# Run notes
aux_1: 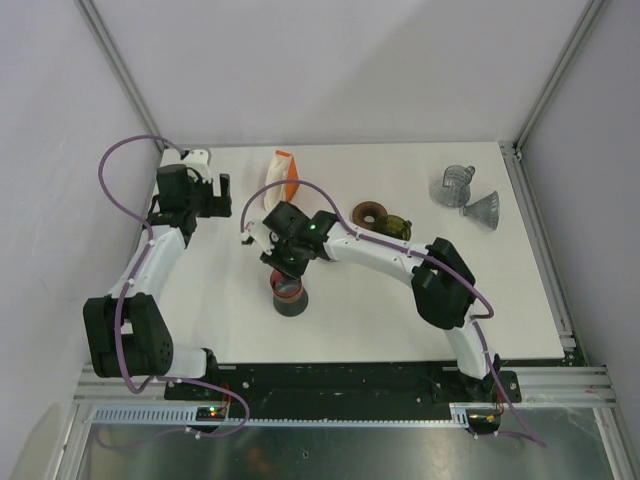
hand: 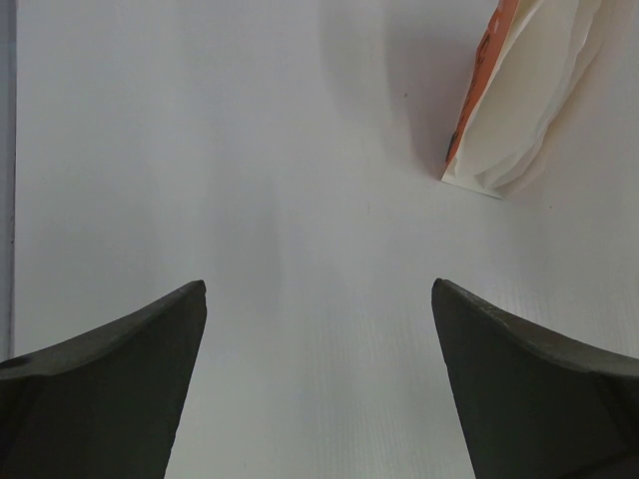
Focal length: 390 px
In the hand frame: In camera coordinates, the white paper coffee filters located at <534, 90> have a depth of 24.5cm.
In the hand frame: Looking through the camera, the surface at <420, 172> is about 32.0cm away.
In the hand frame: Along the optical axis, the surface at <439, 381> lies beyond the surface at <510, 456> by 20.9cm.
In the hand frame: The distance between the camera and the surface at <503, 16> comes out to 25.5cm.
